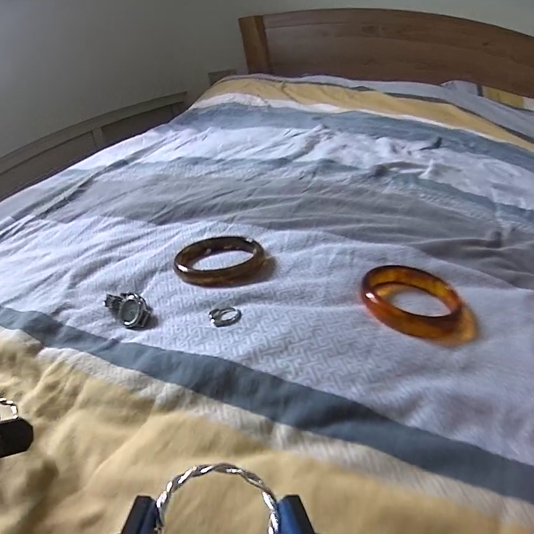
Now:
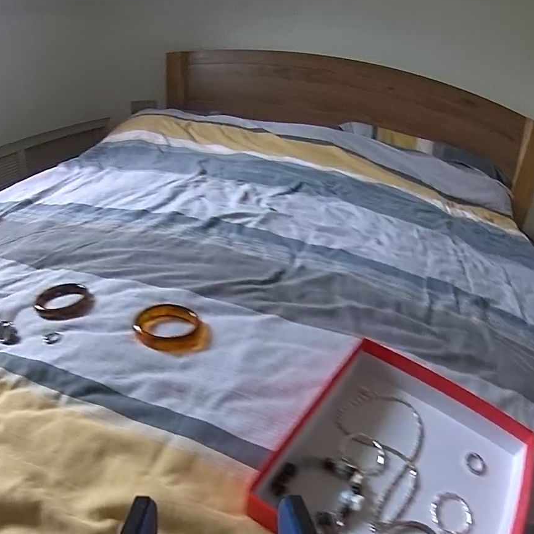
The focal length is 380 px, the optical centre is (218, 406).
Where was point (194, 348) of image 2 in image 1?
[464, 336]
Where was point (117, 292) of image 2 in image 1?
[306, 248]
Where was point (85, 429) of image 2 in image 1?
[353, 499]
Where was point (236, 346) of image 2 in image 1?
[515, 336]
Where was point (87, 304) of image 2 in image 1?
[265, 264]
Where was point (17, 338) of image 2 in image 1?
[154, 319]
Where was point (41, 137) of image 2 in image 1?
[117, 114]
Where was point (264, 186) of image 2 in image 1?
[403, 140]
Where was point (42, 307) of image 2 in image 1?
[189, 269]
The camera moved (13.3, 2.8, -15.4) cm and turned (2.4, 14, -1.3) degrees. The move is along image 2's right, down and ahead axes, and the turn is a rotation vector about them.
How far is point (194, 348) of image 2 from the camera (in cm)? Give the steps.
In image 1: (464, 336)
Lens distortion: too large to triangulate
Estimated depth ≈ 39.5 cm
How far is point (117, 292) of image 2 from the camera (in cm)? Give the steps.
In image 1: (306, 248)
Lens distortion: too large to triangulate
Estimated depth ≈ 46.2 cm
